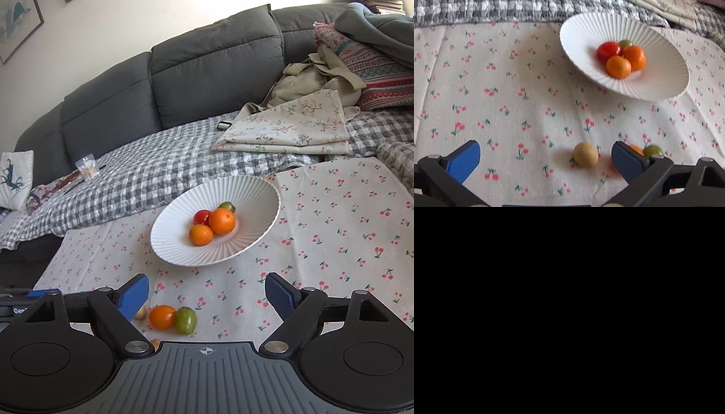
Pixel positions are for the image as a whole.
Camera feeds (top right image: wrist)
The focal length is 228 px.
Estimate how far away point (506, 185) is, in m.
0.208
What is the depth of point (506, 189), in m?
0.205
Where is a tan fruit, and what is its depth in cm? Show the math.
Pixel: (585, 154)
Endpoints: (579, 168), (591, 144)
Apparent size = sqrt((591 - 579)**2 + (168 - 144)**2) = 27 px
True size ~ 2.8 cm
Distance from the camera = focal length * true size / apparent size = 228 * 2.8 / 27 = 23.6 cm
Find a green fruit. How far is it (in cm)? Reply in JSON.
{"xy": [626, 44], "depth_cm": 35.7}
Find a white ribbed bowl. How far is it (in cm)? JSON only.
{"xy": [665, 80], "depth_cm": 31.7}
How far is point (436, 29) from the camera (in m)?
0.368
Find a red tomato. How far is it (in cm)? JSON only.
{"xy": [607, 51], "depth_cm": 33.5}
